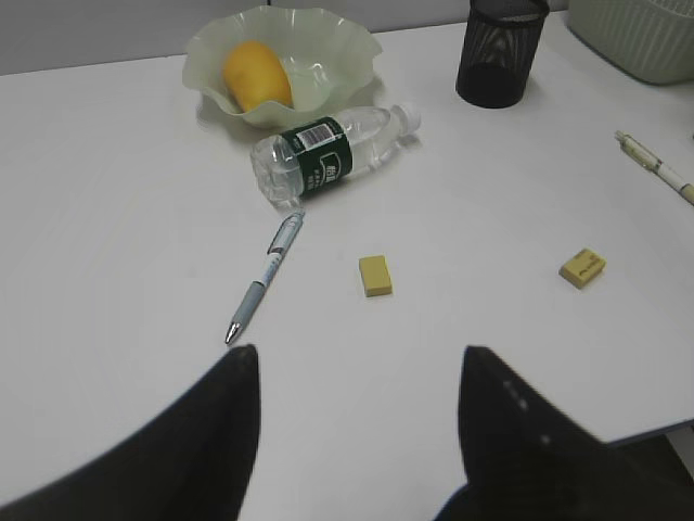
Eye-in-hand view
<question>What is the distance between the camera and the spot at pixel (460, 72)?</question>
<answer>60.3 cm</answer>
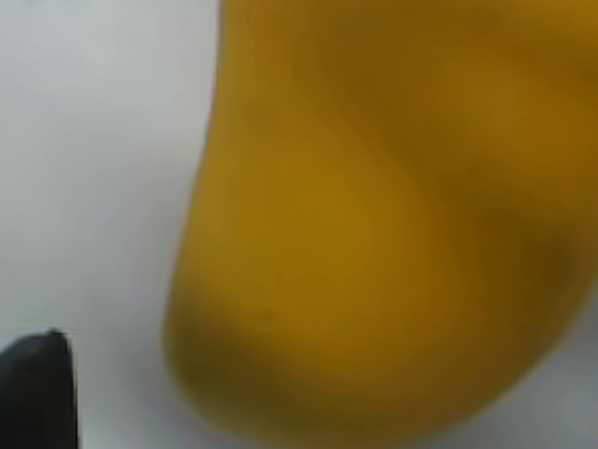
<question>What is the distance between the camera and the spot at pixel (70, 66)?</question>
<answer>17.5 cm</answer>
